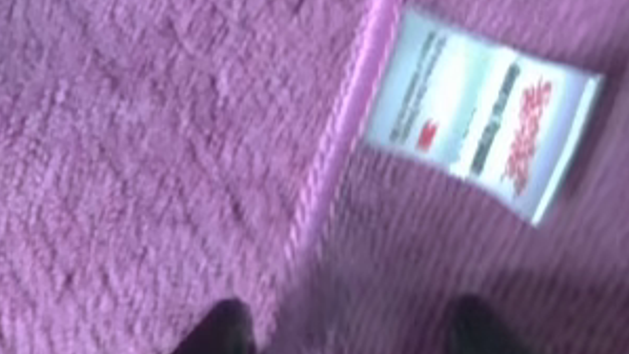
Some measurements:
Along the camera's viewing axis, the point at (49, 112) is 11.2 cm out.
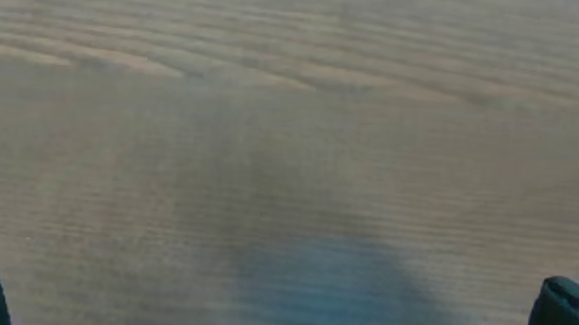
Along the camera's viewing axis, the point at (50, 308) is 22.7 cm out.
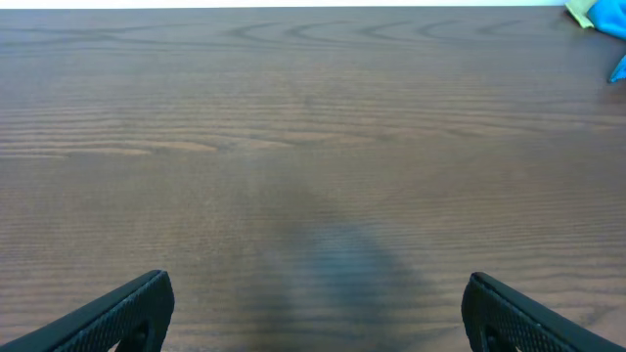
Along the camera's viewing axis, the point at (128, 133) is 32.1 cm out.
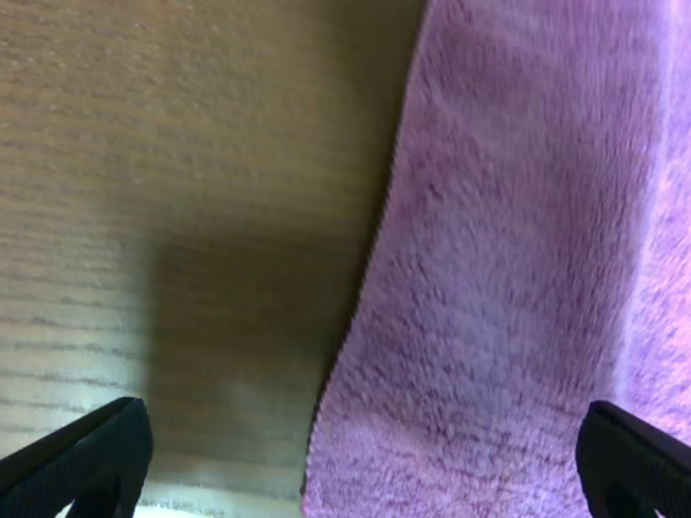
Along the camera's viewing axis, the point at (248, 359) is 12.6 cm out.
